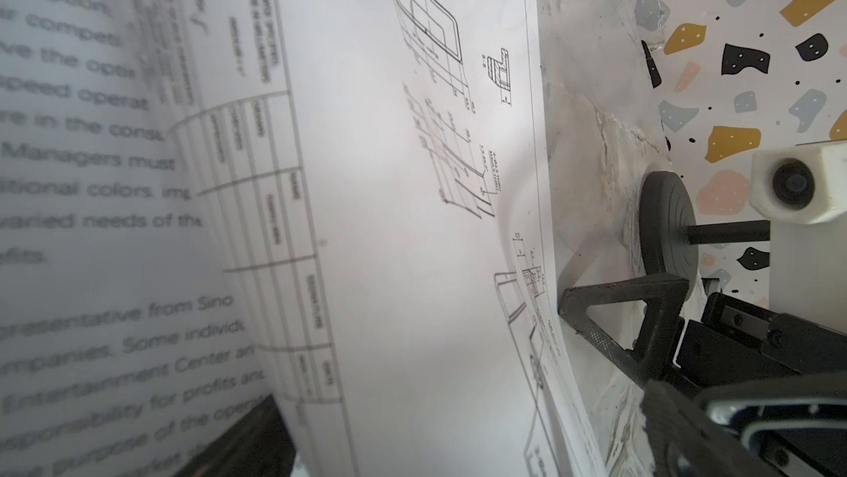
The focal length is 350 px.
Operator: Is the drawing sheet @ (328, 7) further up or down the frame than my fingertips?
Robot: up
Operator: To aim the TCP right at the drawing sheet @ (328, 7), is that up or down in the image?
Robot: up
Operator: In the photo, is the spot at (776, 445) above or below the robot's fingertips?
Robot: below
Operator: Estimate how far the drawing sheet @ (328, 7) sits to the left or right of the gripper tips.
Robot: left: 3.6 cm
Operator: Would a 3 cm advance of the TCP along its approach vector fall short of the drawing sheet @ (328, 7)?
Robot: yes
